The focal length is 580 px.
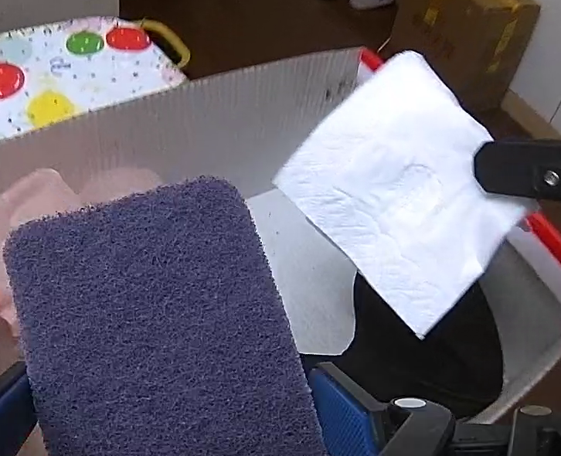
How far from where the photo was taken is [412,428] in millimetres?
94

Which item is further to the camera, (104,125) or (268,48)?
(268,48)

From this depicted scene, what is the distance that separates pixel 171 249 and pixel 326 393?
54 millimetres

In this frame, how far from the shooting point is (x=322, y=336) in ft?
1.115

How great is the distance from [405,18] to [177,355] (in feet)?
6.006

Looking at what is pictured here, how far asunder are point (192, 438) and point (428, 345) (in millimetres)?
173

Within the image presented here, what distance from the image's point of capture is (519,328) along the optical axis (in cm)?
30.1

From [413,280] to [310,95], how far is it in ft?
0.600

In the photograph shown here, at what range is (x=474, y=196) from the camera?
200mm

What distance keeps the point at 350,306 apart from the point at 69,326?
0.245 m

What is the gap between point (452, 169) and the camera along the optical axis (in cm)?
20.5

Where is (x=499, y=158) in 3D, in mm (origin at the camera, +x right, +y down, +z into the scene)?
(75, -23, 187)

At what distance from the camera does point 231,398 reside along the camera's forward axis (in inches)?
5.32

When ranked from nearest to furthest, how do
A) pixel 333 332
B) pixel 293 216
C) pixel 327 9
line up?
1. pixel 333 332
2. pixel 293 216
3. pixel 327 9

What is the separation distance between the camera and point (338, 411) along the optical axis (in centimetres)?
12.9

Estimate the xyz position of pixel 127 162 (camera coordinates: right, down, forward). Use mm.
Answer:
(-83, -36, 305)

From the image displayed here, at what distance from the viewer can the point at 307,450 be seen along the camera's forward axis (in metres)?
0.133

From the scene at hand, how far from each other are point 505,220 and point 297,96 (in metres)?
0.189

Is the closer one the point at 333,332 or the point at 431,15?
the point at 333,332

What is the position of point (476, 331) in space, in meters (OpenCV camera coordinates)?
(0.101, 0.051, 0.280)

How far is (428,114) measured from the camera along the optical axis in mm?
212

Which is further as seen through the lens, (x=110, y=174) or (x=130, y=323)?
(x=110, y=174)

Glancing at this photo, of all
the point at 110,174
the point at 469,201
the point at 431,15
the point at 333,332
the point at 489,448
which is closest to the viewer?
the point at 489,448
